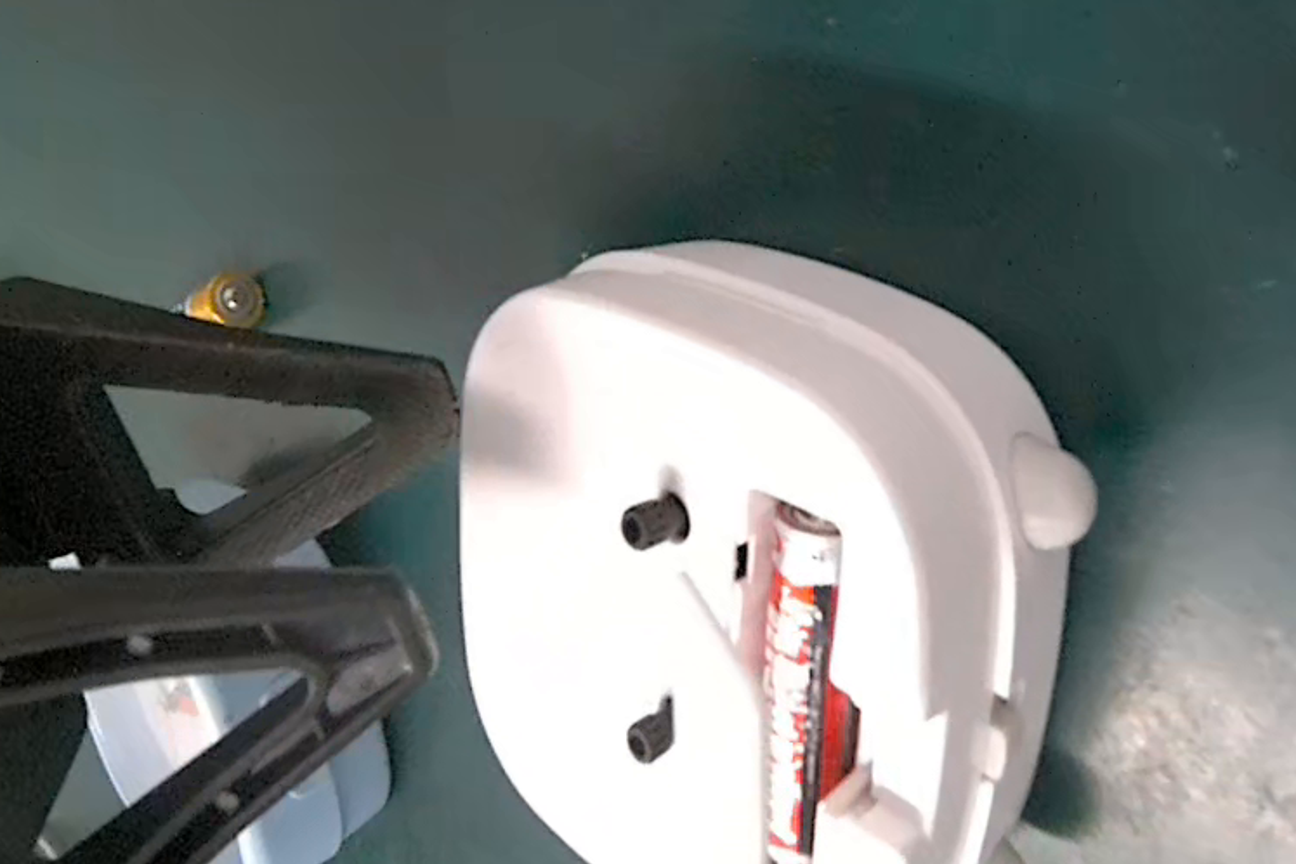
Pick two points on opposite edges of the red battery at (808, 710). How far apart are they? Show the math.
True size ≈ 3.9 cm
Endpoints: (800, 511), (813, 820)
Apparent size = √((813 - 800)² + (820 - 511)²) = 309 px
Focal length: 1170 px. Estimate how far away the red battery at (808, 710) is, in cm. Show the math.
Depth = focal length × true size / apparent size = 1170 × 3.9 / 309 = 14.8 cm
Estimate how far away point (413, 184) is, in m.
0.248
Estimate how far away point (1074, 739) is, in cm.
17.0
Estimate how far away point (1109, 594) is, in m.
0.162
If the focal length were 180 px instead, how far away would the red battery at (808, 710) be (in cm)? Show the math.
Depth = focal length × true size / apparent size = 180 × 3.9 / 309 = 2.3 cm
